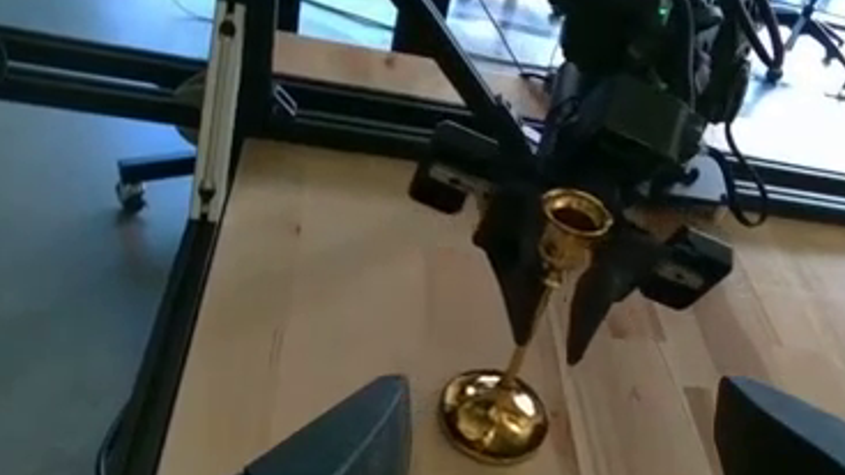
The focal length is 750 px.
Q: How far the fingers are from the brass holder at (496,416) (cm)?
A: ~33.3 centimetres
